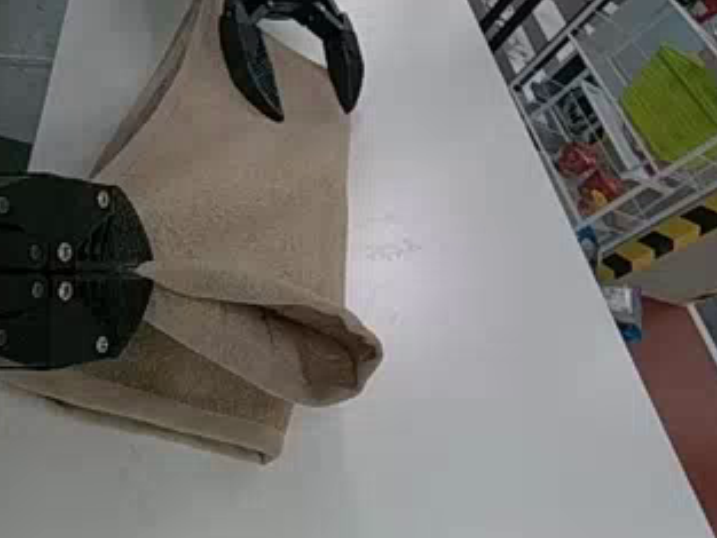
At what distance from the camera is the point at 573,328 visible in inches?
21.21

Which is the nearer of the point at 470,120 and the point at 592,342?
the point at 592,342

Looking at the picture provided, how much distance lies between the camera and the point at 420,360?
15.54 inches

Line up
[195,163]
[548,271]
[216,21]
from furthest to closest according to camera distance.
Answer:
[548,271] → [216,21] → [195,163]

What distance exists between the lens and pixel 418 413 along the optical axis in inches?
14.46

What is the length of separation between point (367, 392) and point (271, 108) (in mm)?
241

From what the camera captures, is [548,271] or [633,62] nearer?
[548,271]

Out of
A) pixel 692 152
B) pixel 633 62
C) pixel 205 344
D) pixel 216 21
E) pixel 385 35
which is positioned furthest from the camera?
pixel 633 62

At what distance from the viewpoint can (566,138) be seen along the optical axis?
81.38 inches

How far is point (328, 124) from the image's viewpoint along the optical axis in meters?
0.457

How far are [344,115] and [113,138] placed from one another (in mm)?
228

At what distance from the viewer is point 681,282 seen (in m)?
2.592

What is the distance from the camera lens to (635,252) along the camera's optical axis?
231.4 centimetres

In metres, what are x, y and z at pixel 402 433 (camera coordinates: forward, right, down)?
(0.349, 0.029, 0.115)

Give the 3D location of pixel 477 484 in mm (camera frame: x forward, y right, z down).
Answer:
(365, 85, 155)

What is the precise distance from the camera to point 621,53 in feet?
6.709

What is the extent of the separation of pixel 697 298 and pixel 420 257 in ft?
9.596

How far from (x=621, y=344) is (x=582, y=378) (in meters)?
0.107

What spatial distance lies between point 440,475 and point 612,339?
1.046ft

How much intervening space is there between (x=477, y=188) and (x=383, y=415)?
1.052 ft

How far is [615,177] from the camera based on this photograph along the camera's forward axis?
6.062ft

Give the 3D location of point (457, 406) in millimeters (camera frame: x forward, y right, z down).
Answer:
(392, 75, 106)

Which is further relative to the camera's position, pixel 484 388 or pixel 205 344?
pixel 484 388
